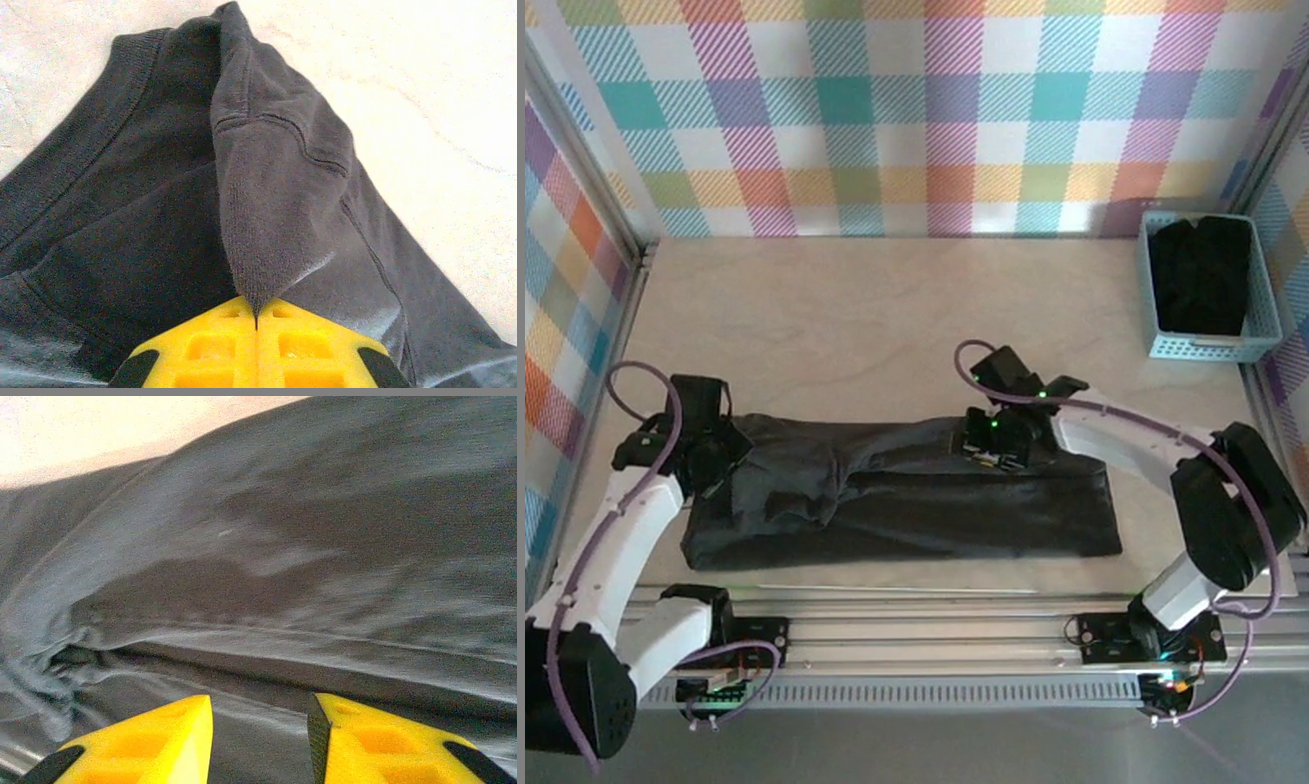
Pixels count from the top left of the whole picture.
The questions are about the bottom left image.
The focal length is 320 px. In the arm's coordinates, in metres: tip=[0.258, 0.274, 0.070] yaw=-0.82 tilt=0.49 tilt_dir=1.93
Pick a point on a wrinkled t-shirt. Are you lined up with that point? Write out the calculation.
Wrinkled t-shirt: at (323, 557)
Where the gripper would land: (316, 636)
Gap right in the picture ≈ 0.002 m
Gap up in the picture ≈ 0.036 m
Picture right, in the arm's axes = (cos(yaw), sin(yaw)) = (cos(-0.82), sin(-0.82)) = (0.682, -0.731)
Picture up, in the arm's axes = (-sin(yaw), cos(yaw)) = (0.731, 0.682)
Move = gap right × picture right + gap up × picture up = 0.002 × (0.682, -0.731) + 0.036 × (0.731, 0.682) = (0.028, 0.023) m
Goal = tip + move = (0.258, 0.274) + (0.028, 0.023) = (0.286, 0.297) m
Length of the move = √(0.028² + 0.023²) = 0.036 m
Lined up (within 0.02 m)? 0.036 ≥ 0.02, so no
